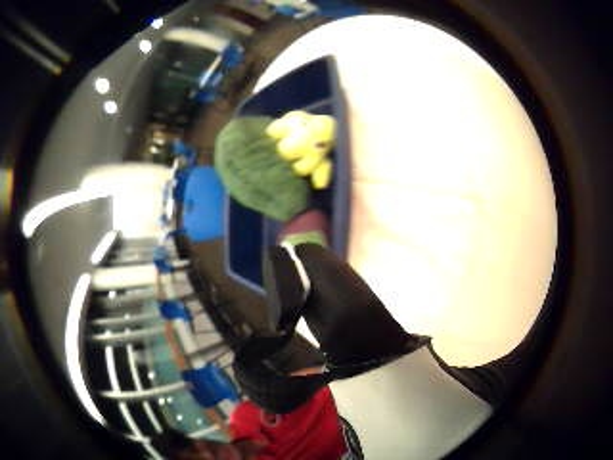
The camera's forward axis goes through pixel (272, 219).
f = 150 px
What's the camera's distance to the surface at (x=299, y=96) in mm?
The surface at (x=299, y=96) sits about 274 mm away.
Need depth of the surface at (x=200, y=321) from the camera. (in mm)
Depth: 1875 mm.
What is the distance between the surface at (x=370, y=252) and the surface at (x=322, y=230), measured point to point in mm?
roughly 108 mm
